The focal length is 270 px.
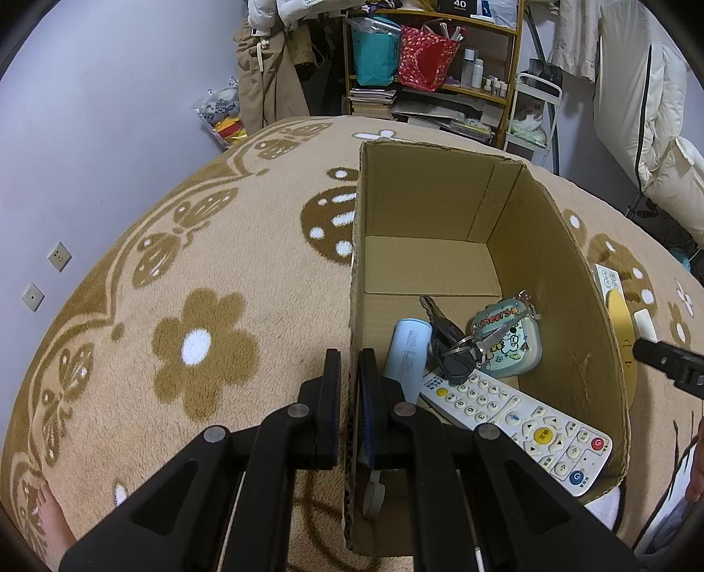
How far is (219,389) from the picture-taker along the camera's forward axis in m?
0.184

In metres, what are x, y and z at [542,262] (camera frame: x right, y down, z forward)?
(0.145, -0.018, 0.165)

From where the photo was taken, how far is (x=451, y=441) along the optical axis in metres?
0.069

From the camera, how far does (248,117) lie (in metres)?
0.931

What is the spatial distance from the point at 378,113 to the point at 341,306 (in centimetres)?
106.0

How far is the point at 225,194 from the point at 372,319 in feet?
0.927

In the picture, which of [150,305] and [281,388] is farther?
[150,305]

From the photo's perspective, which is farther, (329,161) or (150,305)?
(329,161)

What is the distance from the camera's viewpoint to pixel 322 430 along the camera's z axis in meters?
0.074

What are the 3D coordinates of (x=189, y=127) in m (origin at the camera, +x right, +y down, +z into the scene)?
(-0.692, -0.699, 0.885)

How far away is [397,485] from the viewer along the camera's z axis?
0.463 feet

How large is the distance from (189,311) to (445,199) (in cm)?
25.7

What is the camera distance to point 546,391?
14.5cm

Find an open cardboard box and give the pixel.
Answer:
(585, 335)

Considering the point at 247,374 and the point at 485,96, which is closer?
the point at 247,374

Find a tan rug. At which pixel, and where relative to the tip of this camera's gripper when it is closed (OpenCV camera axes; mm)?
(220, 273), offset (-128, -49, 123)

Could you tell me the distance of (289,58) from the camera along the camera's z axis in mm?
784

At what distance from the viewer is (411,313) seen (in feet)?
0.722

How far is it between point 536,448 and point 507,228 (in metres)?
0.188
